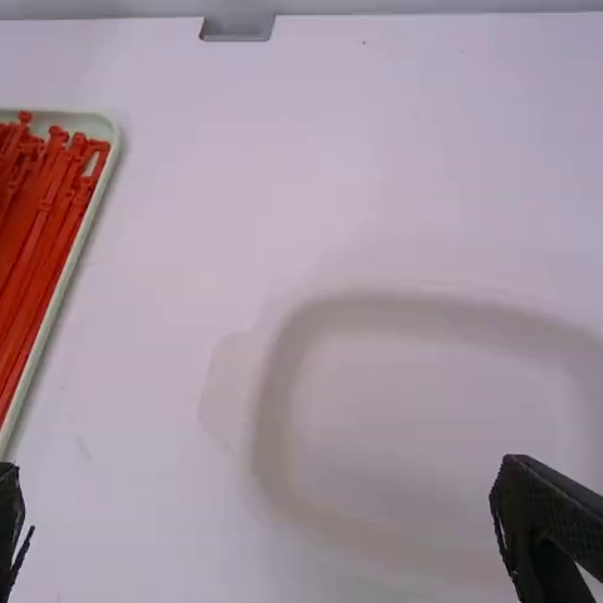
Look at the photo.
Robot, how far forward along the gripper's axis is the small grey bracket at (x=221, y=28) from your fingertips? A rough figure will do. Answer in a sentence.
Along the gripper's pointing direction, the small grey bracket at (x=221, y=28) lies ahead of the fingertips by 43cm.
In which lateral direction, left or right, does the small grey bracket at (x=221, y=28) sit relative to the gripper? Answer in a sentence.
Measured against the claw, the small grey bracket at (x=221, y=28) lies left.
